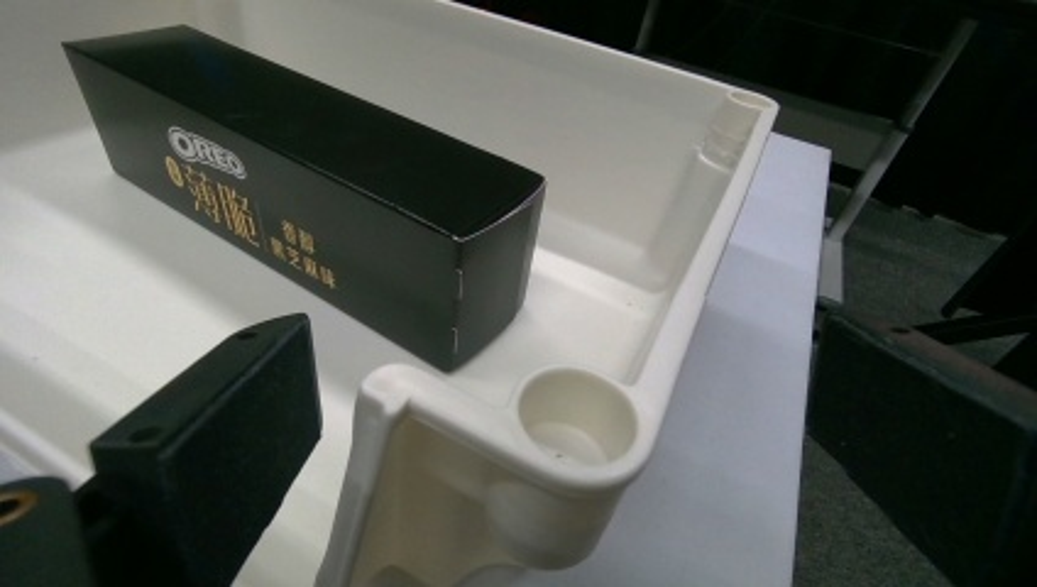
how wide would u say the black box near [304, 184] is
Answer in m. Something like 0.069 meters.
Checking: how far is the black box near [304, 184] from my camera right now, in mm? I'd say 161 millimeters.
